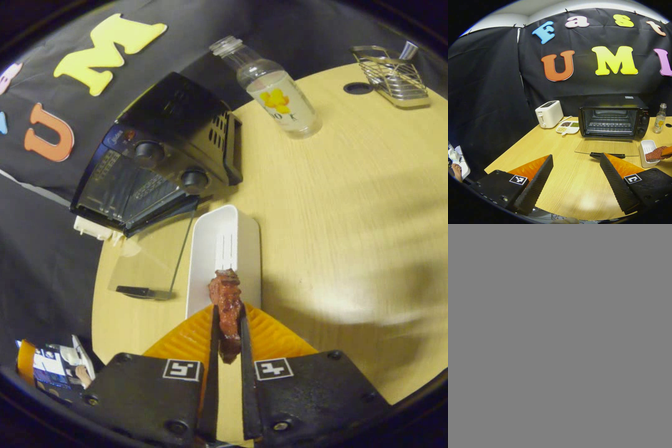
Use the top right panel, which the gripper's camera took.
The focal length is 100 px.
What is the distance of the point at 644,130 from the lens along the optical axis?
307 mm

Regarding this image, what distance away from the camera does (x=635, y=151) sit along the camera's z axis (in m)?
0.296

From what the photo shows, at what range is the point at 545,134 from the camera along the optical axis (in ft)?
2.024

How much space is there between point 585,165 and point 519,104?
0.776m

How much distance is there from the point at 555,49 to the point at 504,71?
0.472m

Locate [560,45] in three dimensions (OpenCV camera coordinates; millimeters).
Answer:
(-27, -622, 652)

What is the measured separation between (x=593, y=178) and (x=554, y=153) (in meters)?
0.228

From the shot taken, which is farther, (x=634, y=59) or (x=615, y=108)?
(x=634, y=59)

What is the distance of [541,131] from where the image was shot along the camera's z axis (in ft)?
2.197

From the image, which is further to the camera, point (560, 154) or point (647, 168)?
point (560, 154)

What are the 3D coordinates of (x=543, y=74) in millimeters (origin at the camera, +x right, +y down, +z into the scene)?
(-150, -363, 788)

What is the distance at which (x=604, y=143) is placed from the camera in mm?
409

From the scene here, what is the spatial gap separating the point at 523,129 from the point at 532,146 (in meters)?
0.453

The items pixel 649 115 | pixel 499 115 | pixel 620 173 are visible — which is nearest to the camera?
pixel 620 173

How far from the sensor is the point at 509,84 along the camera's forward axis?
29.85 inches

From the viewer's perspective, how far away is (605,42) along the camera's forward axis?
1.693 feet

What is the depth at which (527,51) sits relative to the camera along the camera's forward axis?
71.8cm

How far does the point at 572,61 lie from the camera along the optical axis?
675mm

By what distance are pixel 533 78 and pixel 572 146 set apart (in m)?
0.701

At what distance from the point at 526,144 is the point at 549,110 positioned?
0.282 m

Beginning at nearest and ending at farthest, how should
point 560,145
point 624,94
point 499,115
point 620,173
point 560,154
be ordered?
point 620,173 < point 560,154 < point 560,145 < point 624,94 < point 499,115

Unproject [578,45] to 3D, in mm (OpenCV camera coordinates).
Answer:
(117, -598, 606)

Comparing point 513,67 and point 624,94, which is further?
point 513,67
